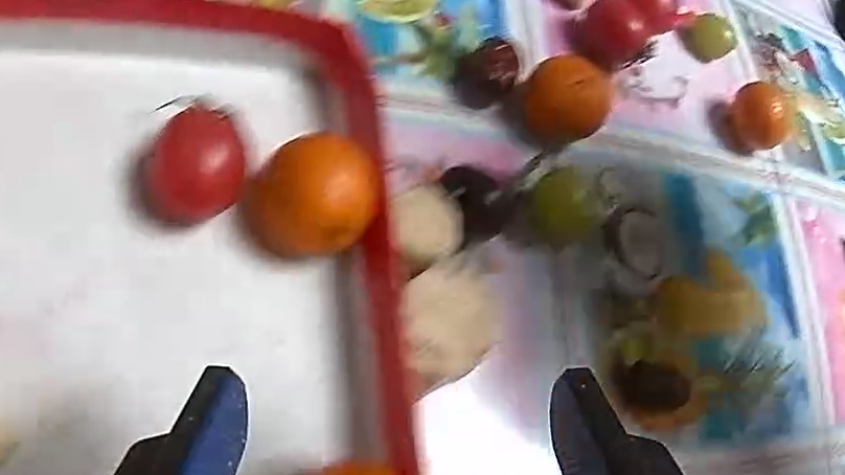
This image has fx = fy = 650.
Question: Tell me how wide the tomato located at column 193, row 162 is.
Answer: 1.2 inches

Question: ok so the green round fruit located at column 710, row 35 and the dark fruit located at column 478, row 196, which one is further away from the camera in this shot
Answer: the green round fruit

